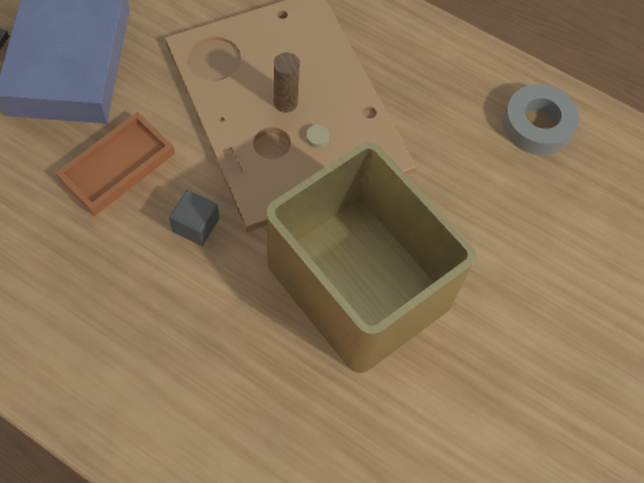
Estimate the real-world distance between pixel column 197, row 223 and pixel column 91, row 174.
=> 0.115 m
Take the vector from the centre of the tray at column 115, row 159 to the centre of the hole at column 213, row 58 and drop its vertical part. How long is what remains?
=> 0.136 m
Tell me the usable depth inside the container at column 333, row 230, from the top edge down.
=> 0.085 m
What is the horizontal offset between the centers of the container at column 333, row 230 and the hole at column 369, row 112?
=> 0.159 m
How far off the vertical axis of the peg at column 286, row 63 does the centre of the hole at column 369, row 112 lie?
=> 0.075 m
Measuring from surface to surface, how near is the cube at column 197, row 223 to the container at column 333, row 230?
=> 0.053 m
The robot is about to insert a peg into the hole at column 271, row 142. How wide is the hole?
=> 0.033 m
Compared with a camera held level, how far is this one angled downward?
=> 64°
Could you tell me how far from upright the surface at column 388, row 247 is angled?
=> 89°
